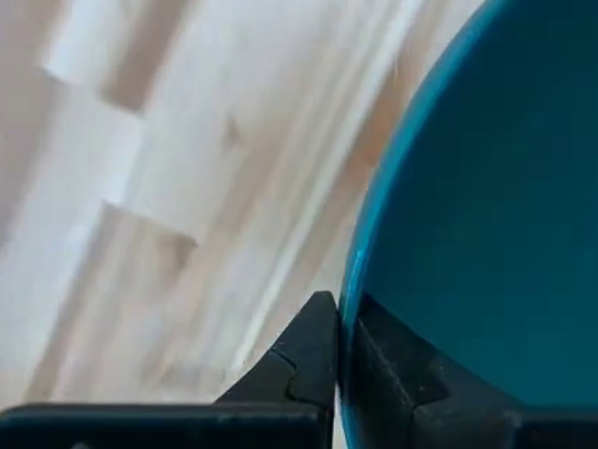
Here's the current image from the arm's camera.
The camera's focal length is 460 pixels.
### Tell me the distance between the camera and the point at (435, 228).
11.4 cm.

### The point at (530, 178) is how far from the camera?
12.2 cm.

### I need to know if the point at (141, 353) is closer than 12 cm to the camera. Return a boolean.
False

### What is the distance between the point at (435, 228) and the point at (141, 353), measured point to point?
16.4 cm.

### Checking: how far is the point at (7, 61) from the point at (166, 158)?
7.4 cm.

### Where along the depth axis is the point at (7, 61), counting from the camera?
19.0 cm.

